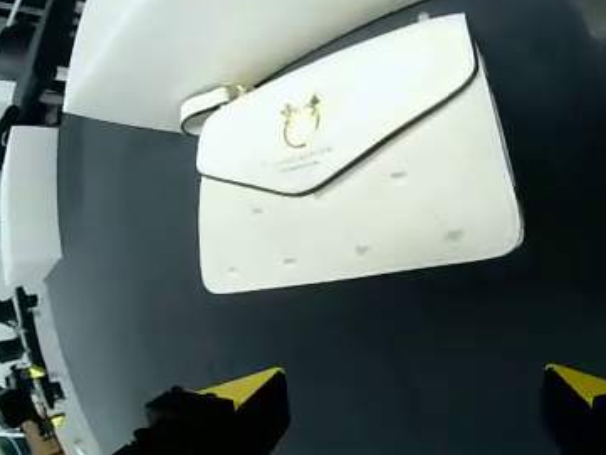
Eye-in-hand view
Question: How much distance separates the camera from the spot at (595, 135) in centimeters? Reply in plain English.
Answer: About 14.6 cm from the camera.

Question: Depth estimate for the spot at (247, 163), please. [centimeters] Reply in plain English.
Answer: 20.9 cm.

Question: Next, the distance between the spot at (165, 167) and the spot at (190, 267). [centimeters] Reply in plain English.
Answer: It comes to 11.7 cm.

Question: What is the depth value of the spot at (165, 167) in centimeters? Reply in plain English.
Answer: That's 37.8 cm.

